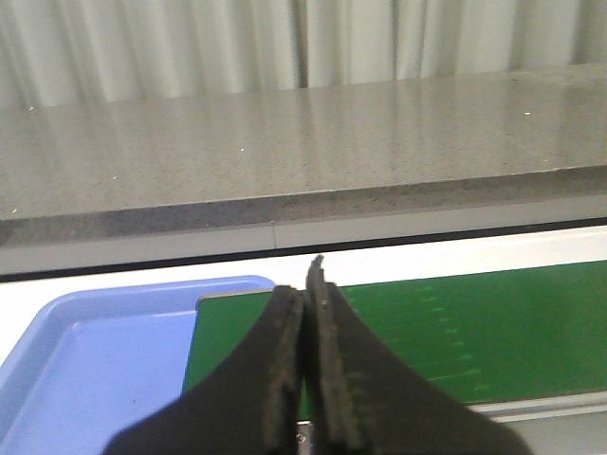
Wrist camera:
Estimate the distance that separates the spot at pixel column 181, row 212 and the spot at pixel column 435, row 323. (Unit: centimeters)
34.4 cm
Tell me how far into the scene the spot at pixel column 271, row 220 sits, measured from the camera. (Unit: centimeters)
61.3 cm
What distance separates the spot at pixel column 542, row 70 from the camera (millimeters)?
1184 mm
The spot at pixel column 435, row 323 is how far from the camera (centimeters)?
40.5 cm
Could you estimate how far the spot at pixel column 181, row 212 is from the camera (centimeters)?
59.5 cm
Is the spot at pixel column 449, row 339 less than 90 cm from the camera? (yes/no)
Yes
